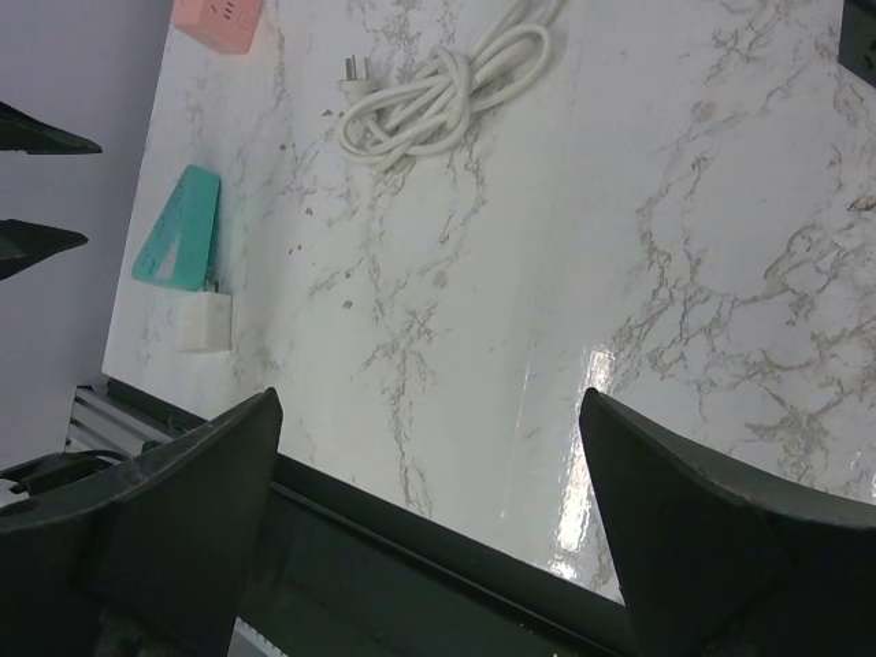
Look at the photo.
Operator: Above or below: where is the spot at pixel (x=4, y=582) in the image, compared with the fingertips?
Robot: Below
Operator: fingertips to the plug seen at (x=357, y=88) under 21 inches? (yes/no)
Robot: Yes
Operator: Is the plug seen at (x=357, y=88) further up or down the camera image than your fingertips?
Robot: Up
